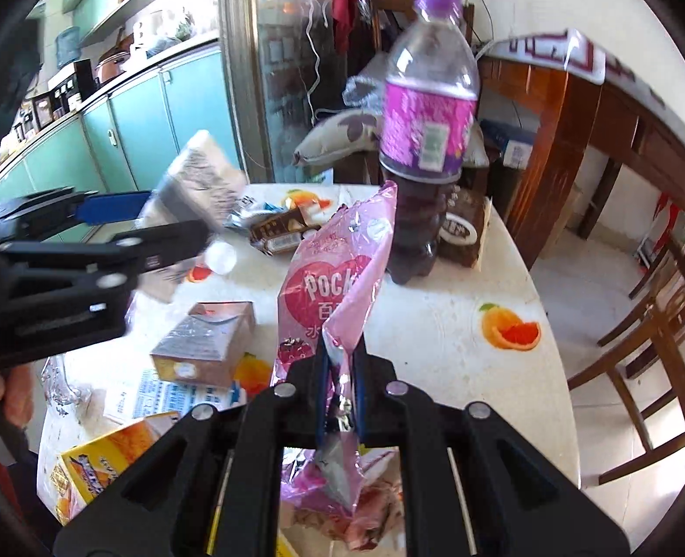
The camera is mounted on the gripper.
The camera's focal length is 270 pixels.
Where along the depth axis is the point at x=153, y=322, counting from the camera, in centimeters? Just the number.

21.9

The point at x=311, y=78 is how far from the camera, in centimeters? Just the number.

59.6

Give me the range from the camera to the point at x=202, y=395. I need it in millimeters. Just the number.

153

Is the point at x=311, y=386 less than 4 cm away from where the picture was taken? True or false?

false

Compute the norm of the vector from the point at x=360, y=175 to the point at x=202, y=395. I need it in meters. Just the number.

0.668

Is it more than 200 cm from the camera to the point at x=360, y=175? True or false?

false

